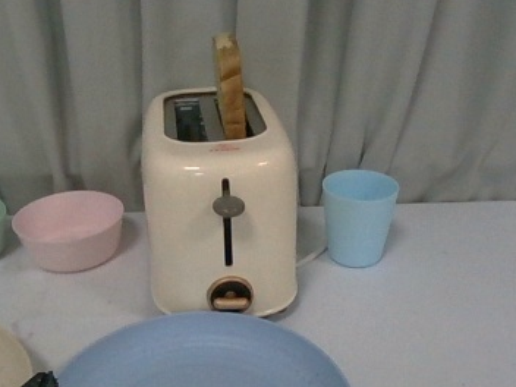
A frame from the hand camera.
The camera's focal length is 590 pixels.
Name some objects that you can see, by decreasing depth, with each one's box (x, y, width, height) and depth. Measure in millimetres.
pink bowl: [12, 191, 113, 82], 679 mm
light blue cup: [322, 169, 77, 98], 569 mm
bread slice: [213, 34, 33, 105], 515 mm
cream toaster: [142, 88, 156, 229], 447 mm

